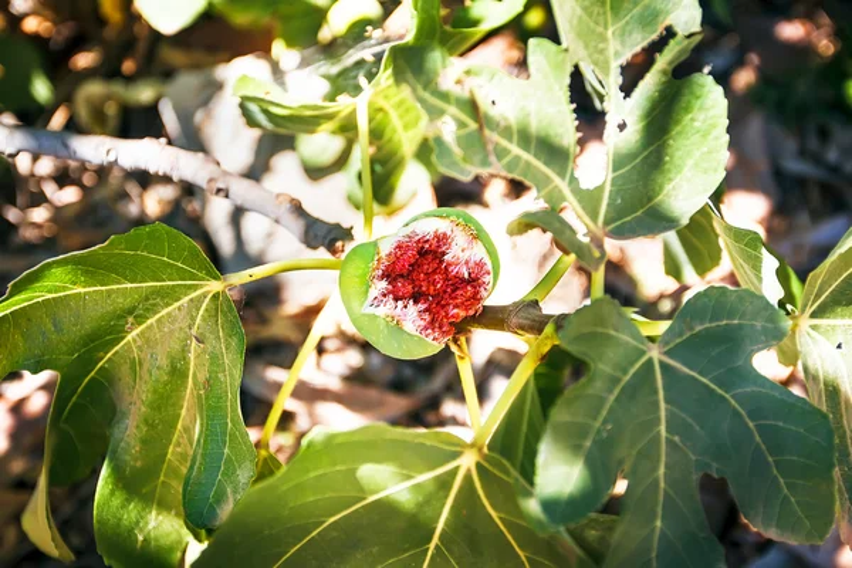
From the camera, how far is the green leaf at pixel (545, 137)?
Options: 28 centimeters | 86 centimeters | 16 centimeters | 49 centimeters

28 centimeters

From the camera, how far is the fig stem at pixel (296, 374)?
Options: 32 centimeters | 45 centimeters

32 centimeters

From the camera, how far is the small unripe fig at pixel (419, 283)?
Options: 45 centimeters | 29 centimeters

29 centimeters

From the camera, how far is the green stem at pixel (365, 159)?
Options: 34 centimeters | 9 centimeters | 5 centimeters | 17 centimeters

34 centimeters

From the camera, how far is the tree branch at pixel (510, 318)?
Options: 29 centimeters | 287 centimeters | 134 centimeters | 62 centimeters

29 centimeters

I want to know how far the green leaf at pixel (545, 137) is from the small unripe fig at pixel (419, 283).
Options: 10 centimeters | 5 centimeters

5 centimeters

Teleop here, how wide is the small unripe fig at pixel (419, 283) so I can set the jaws?
Options: 4 centimeters | 3 centimeters

4 centimeters

Could you tell me how far apart the green stem at pixel (365, 159) and the tree branch at pixel (510, 318) really are?
Options: 14 centimeters | 8 centimeters

8 centimeters

